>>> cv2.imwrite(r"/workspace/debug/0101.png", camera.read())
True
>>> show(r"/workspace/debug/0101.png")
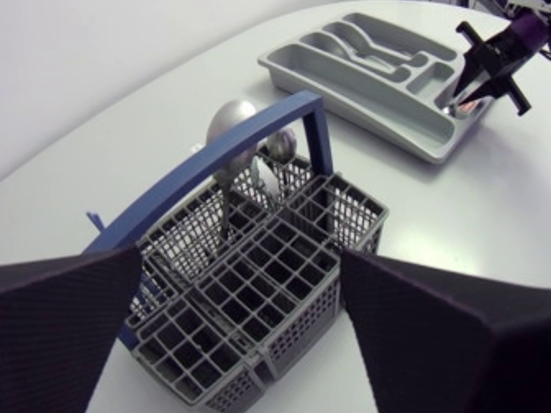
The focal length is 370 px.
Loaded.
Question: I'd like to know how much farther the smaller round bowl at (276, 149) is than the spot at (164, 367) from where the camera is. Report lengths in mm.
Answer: Close to 108 mm.

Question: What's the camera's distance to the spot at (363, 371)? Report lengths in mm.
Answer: 328 mm or so.

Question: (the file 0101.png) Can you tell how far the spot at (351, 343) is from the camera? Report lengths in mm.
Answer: The depth is 348 mm.

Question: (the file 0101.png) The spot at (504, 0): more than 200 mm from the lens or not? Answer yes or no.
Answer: Yes.

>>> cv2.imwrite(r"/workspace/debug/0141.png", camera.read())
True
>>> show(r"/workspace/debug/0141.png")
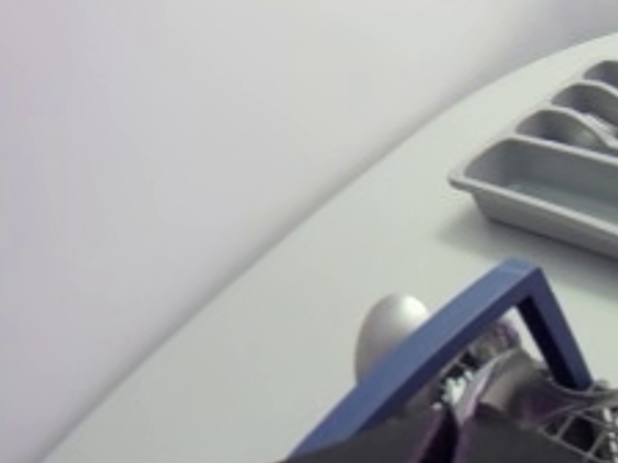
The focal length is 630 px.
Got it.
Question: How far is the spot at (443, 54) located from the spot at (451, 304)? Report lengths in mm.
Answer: Approximately 730 mm.

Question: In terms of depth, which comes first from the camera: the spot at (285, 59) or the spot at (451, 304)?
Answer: The spot at (451, 304) is closer.

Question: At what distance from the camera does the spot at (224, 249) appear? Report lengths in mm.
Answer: About 776 mm from the camera.

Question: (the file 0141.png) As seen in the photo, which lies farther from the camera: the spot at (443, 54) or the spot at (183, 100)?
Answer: That would be the spot at (443, 54).

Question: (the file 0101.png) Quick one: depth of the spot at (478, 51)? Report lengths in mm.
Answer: Depth: 438 mm.

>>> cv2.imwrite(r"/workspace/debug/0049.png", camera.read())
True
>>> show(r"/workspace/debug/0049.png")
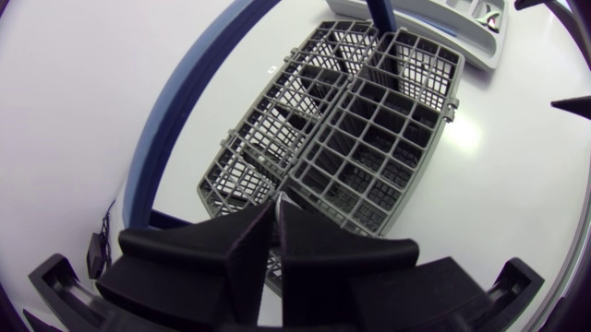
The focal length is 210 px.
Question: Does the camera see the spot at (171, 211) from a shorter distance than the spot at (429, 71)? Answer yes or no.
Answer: No.

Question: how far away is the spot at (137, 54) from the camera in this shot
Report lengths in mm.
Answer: Maybe 408 mm.

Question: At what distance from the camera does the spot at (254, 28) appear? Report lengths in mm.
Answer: It's about 496 mm away.

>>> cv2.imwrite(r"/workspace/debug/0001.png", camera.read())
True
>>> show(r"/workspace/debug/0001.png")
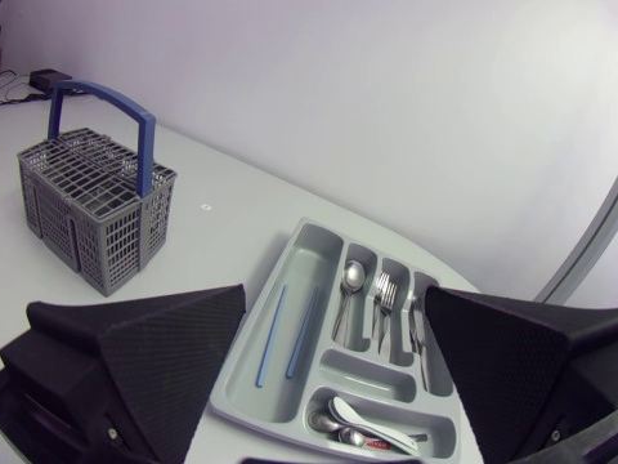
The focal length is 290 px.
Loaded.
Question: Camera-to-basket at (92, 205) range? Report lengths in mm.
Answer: It's about 242 mm away.

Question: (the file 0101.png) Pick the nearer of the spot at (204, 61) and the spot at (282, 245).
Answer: The spot at (282, 245) is nearer the lens.

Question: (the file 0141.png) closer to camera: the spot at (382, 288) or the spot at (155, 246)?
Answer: It looks like the spot at (382, 288) is nearer.

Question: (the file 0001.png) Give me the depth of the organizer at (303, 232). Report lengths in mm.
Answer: That's 506 mm.

